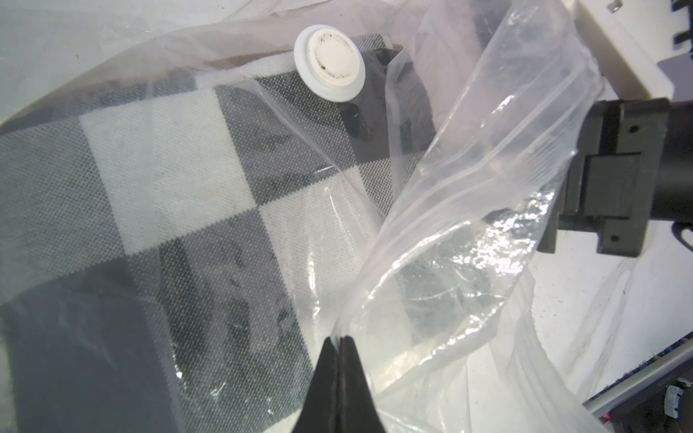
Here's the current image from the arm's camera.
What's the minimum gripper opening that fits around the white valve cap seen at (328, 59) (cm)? About 4.7 cm.
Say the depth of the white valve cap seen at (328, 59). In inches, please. Somewhere near 6.7 in.
